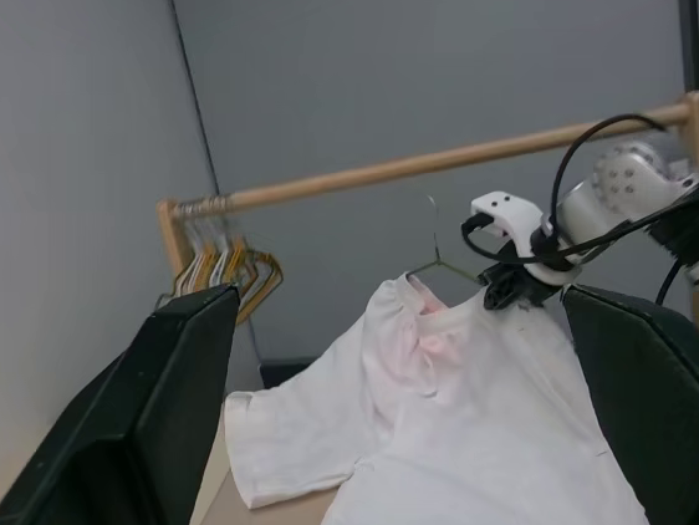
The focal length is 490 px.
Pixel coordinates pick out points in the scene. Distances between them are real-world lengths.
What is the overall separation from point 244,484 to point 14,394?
1.448ft

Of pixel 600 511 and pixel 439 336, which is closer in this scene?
pixel 600 511

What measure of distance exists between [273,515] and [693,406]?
48.4 cm

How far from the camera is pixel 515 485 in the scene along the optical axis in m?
0.434

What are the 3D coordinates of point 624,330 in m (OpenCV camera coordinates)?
(0.047, 0.012, 0.081)

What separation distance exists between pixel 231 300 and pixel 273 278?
763 mm

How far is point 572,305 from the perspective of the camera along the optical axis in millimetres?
104

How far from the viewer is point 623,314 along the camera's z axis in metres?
0.082

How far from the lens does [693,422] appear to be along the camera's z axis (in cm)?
6.3

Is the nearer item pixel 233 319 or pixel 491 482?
pixel 233 319

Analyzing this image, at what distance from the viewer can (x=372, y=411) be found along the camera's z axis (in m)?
0.562

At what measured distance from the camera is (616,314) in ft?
0.280

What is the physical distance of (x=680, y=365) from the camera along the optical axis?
66 millimetres

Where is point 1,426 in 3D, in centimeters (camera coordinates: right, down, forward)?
(-50.3, 23.7, 69.9)

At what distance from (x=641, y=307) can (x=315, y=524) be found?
0.445 meters

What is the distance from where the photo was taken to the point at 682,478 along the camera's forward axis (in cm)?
6.7

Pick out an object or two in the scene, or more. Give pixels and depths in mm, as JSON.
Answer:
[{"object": "wooden rail", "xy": [429, 163], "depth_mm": 648}]

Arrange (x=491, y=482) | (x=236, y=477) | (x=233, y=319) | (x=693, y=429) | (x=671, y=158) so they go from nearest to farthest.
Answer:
1. (x=693, y=429)
2. (x=233, y=319)
3. (x=671, y=158)
4. (x=491, y=482)
5. (x=236, y=477)
